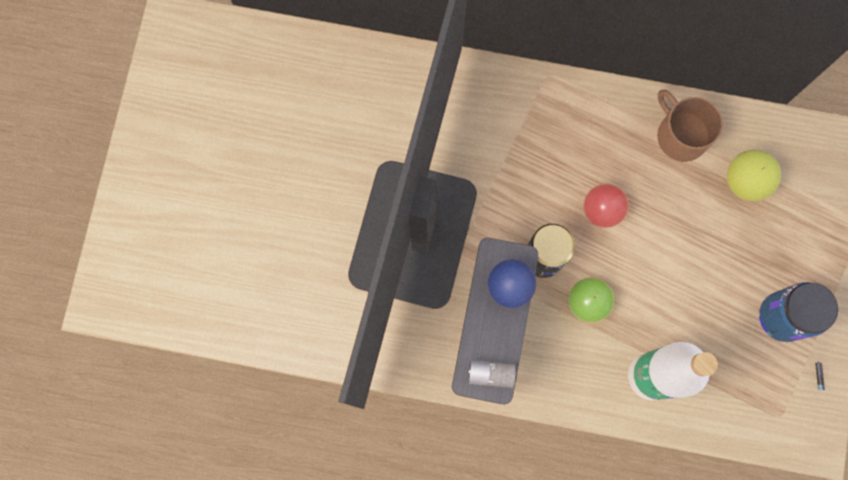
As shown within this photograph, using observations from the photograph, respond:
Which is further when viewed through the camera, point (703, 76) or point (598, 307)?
point (703, 76)

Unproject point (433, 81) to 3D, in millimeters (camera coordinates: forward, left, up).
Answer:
(1166, -11, 189)

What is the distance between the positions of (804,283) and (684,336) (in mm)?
204

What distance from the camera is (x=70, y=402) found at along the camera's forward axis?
2.308 m

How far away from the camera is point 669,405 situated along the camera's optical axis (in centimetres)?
153.7

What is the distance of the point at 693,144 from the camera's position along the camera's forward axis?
5.289 feet

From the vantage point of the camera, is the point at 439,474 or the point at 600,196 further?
the point at 439,474

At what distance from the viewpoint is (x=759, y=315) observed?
155.3 cm

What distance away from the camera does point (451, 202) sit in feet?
5.212

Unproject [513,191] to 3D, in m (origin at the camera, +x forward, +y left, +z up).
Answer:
(1.601, -0.147, 0.080)

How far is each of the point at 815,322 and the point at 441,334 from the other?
56.2 centimetres

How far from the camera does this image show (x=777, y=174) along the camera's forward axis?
1.536 m

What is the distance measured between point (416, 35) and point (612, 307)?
3.088 ft

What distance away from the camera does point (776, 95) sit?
215.0cm

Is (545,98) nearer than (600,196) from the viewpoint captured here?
No

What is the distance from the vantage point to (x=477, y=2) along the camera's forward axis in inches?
77.87

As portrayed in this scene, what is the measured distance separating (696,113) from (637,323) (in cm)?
36.2
